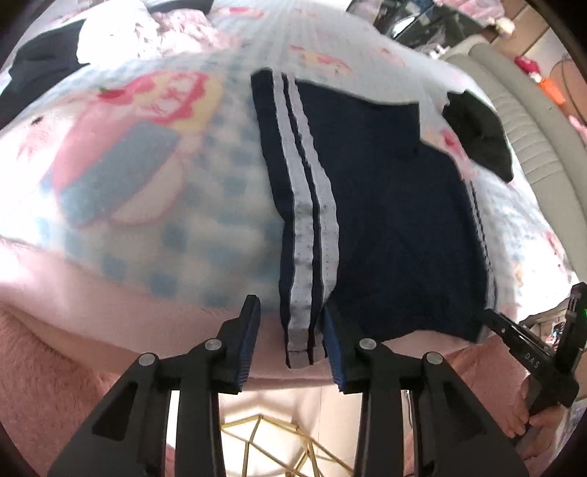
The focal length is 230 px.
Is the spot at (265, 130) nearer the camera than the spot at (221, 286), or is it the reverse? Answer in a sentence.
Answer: Of the spot at (265, 130) and the spot at (221, 286), nearest the camera position is the spot at (221, 286).
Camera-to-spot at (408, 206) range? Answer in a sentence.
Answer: The depth of the spot at (408, 206) is 7.9 inches.
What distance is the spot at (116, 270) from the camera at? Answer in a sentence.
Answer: The z-distance from the camera to the spot at (116, 270) is 3.6 inches.
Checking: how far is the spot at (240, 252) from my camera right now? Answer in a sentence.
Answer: The camera's distance to the spot at (240, 252) comes out to 5.1 inches.
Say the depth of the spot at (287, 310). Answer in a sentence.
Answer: Seen from the camera, the spot at (287, 310) lies at a depth of 4.4 inches.
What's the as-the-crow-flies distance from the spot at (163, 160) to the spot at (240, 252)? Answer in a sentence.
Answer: The estimated distance from the spot at (240, 252) to the spot at (163, 160) is 2.8 inches.
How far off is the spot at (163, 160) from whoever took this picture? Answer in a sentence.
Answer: The distance between the lens and the spot at (163, 160) is 4.3 inches.
